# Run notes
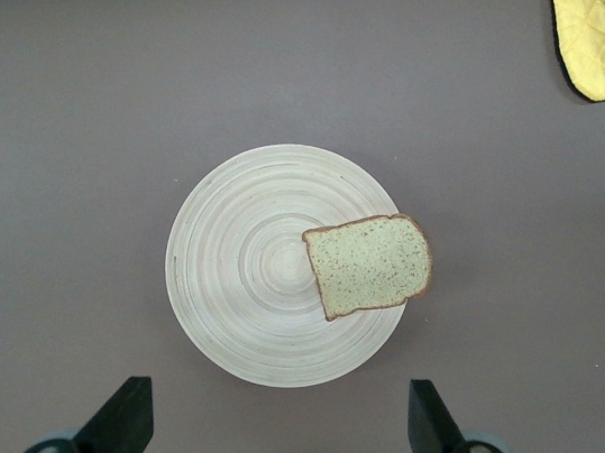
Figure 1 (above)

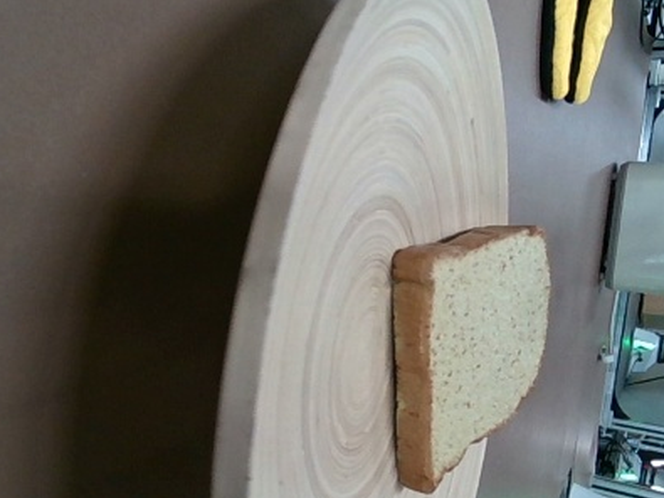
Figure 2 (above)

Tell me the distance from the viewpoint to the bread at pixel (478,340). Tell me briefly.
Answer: Estimated at 32.0 centimeters.
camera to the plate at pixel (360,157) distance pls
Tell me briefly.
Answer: Maybe 23.1 centimeters.
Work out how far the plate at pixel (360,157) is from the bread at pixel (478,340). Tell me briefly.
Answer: I'd say 13.2 centimeters.
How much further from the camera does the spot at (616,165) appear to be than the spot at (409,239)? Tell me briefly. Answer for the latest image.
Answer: by 102.3 centimeters
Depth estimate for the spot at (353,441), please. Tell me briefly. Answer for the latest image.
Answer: It's 25.8 centimeters away.
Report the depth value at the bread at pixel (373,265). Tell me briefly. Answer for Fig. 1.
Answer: Estimated at 51.2 centimeters.
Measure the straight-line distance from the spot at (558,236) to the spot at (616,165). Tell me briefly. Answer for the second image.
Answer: It's about 61.2 centimeters.
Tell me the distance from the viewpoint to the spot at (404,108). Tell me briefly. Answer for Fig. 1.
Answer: Estimated at 54.0 centimeters.
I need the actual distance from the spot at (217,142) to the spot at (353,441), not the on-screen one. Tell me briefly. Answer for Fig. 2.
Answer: Around 13.4 centimeters.
